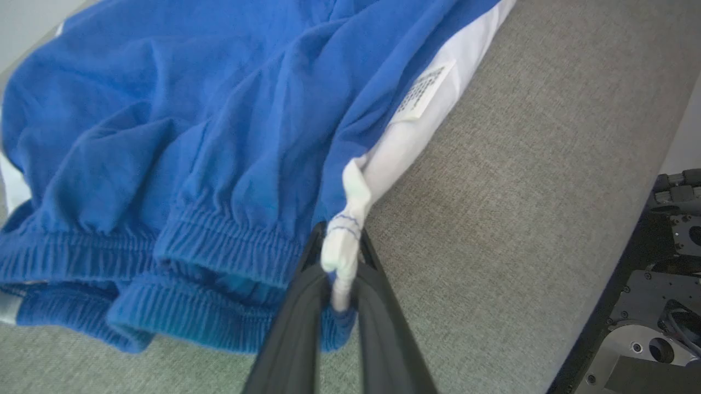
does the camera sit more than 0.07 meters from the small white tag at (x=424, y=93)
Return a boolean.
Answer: True
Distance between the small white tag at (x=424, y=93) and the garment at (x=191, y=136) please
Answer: Approximately 0.104 meters.
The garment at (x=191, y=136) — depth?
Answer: Approximately 0.116 meters.
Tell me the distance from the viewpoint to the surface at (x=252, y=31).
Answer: Approximately 0.138 meters.
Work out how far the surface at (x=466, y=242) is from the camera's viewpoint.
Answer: Approximately 0.133 meters.
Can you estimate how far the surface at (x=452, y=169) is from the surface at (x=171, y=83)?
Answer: Approximately 0.145 meters.
